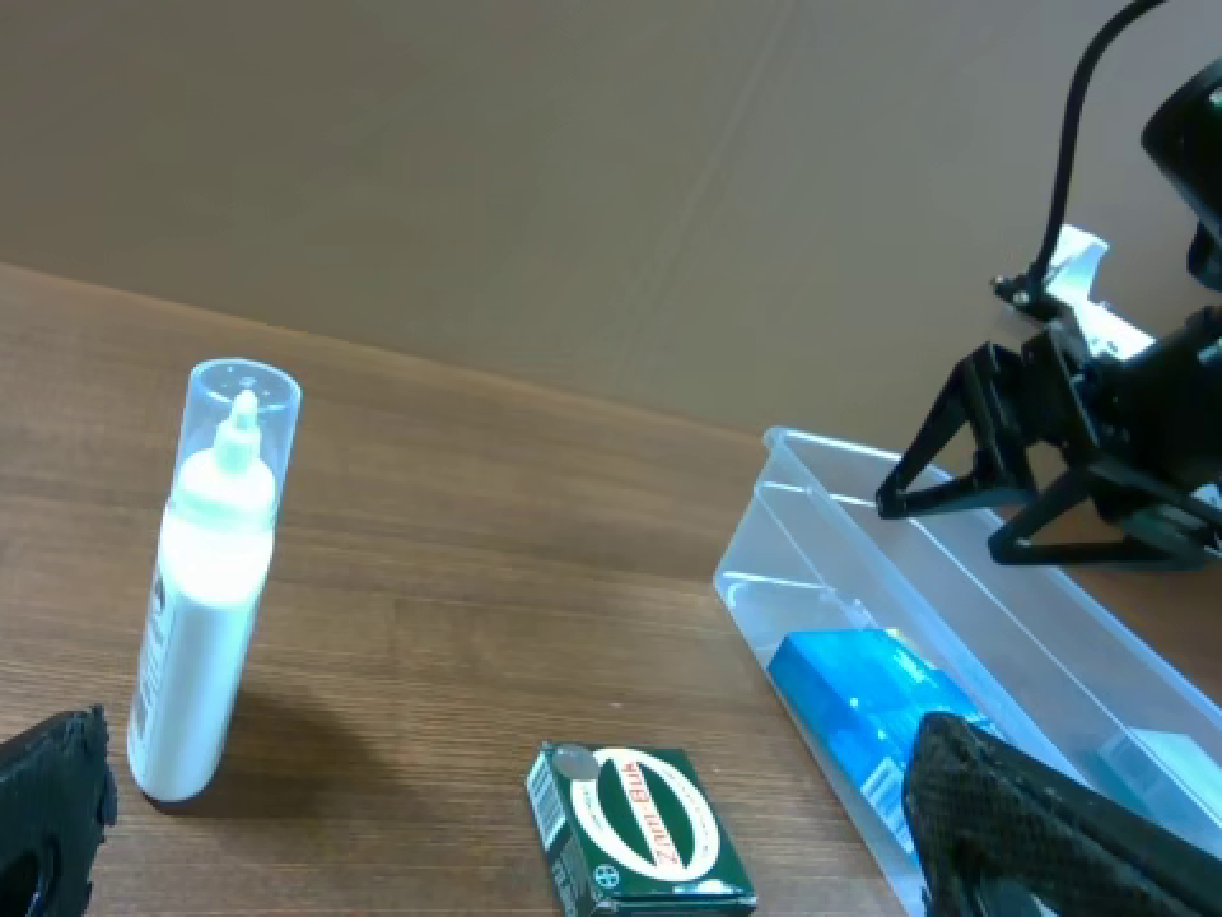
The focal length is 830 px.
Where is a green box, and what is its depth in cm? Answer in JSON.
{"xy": [627, 826], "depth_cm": 28.1}
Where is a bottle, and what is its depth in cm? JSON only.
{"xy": [215, 551], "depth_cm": 21.8}
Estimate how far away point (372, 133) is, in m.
0.534
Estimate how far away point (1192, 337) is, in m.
0.303
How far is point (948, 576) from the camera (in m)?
0.461
